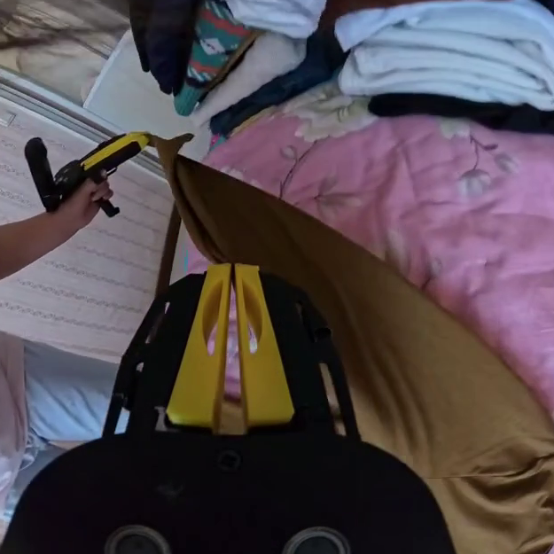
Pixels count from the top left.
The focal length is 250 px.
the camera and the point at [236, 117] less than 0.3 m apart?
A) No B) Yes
A
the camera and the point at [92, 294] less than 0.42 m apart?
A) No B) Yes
A
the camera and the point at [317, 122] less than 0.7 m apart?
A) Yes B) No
A
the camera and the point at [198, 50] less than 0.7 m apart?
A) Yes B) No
A
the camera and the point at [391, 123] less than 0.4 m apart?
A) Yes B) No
A
